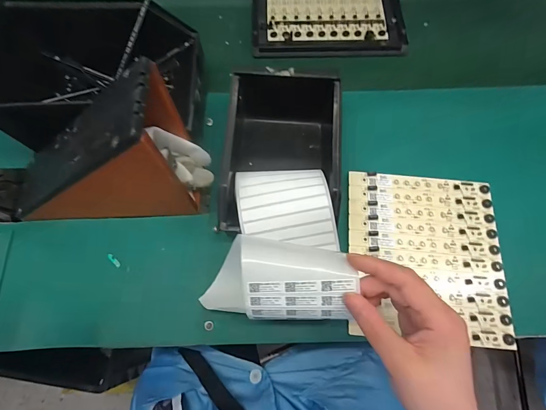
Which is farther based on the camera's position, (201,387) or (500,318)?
(201,387)

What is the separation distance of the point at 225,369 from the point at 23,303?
279 millimetres

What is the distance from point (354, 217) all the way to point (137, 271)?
32.9 cm

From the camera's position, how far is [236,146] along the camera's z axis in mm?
414

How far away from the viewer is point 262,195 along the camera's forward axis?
337 millimetres

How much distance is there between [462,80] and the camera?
30.37 inches

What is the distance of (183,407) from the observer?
1.367ft

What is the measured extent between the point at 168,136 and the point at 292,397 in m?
0.38

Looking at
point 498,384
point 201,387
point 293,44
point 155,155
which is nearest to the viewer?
point 155,155

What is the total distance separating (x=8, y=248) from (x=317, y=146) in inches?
16.15

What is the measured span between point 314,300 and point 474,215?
0.26 metres

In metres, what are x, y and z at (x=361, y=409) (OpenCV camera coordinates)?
(0.118, 0.275, 0.404)

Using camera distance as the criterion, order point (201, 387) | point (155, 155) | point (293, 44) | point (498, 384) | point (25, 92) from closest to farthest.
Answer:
point (155, 155) → point (25, 92) → point (201, 387) → point (293, 44) → point (498, 384)

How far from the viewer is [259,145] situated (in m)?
0.42

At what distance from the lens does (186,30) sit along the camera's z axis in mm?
387

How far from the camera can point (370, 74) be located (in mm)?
984

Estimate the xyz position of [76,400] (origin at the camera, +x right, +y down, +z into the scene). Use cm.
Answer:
(-61.7, 61.3, 94.3)

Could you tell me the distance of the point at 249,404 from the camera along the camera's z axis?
0.39 metres

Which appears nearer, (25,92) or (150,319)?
(25,92)

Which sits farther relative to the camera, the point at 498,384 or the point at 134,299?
the point at 498,384

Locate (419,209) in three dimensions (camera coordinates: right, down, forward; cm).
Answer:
(18.4, 0.6, 37.8)

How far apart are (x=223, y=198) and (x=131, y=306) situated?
0.26 metres

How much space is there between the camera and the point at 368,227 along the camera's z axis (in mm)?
369
